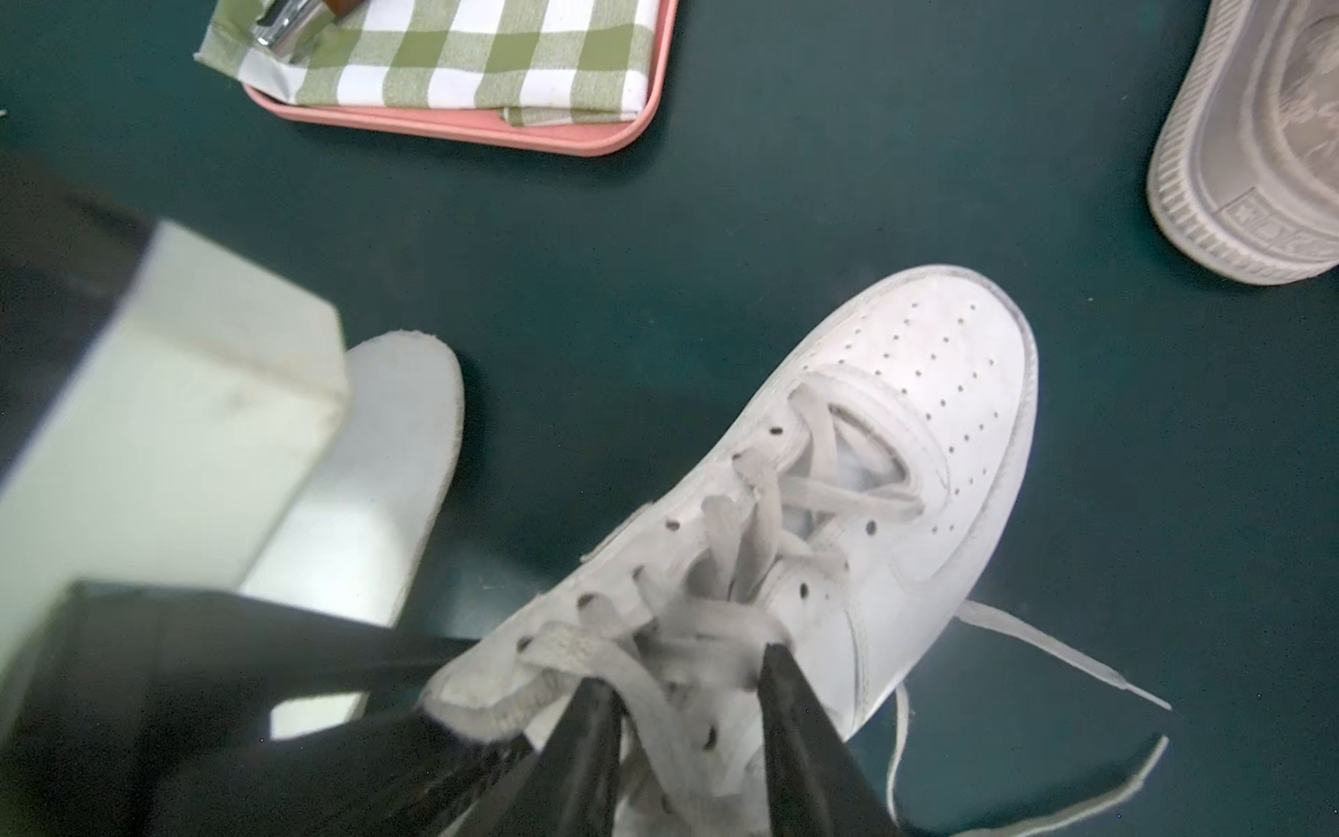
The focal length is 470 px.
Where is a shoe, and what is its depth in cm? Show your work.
Pixel: (820, 542)
Edge pixels: (688, 473), (889, 694)
Apparent span = sqrt((889 - 688)**2 + (694 - 473)**2) = 299 px
Physical span ~ 8.7 cm
Depth = focal length * physical span / apparent span = 470 * 8.7 / 299 = 13.7 cm
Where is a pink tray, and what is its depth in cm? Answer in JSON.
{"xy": [471, 126], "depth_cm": 23.3}
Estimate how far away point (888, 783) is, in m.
0.186
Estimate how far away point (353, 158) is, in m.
0.249
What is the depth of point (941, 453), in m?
0.152
